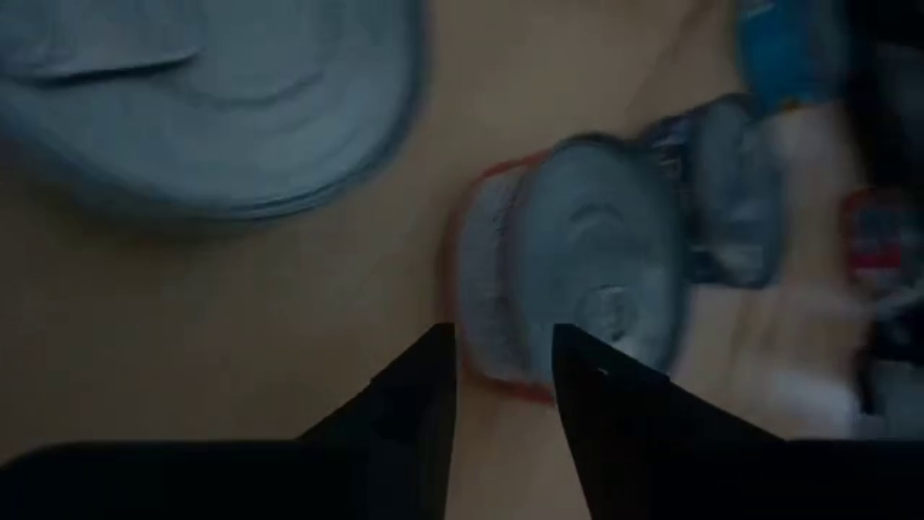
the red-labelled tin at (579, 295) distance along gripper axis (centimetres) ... 2.6
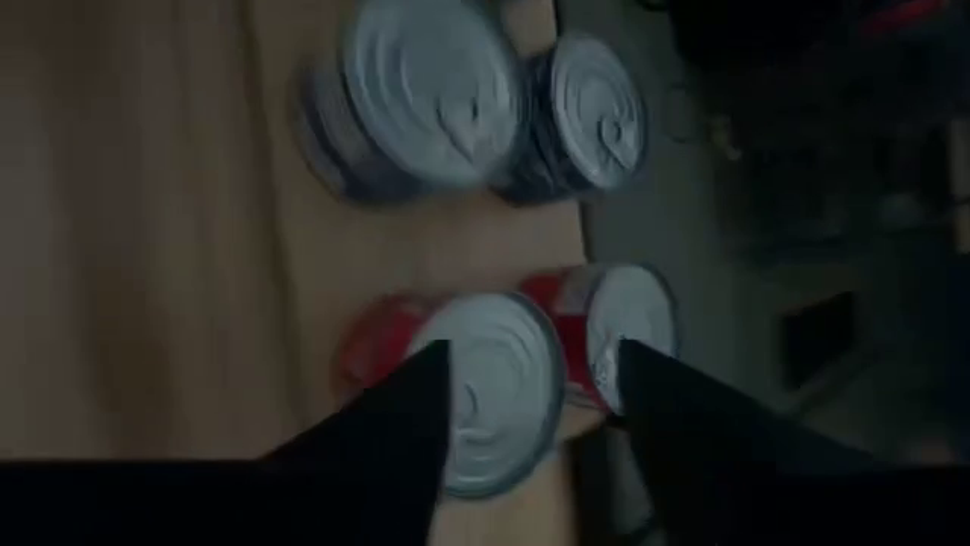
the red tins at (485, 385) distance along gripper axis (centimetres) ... 7.7
